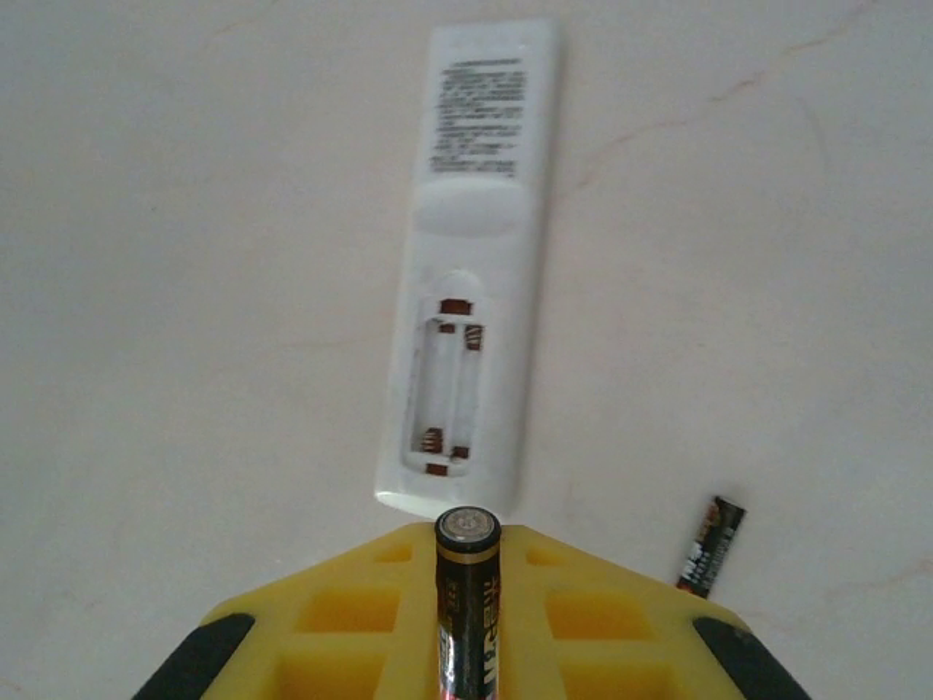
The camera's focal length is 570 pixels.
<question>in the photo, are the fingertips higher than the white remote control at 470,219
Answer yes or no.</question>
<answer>No</answer>
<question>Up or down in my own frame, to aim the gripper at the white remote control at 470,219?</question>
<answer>Up</answer>
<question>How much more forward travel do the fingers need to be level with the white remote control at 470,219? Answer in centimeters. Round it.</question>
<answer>Approximately 13 centimeters</answer>
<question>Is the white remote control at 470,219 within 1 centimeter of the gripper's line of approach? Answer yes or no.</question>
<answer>No</answer>
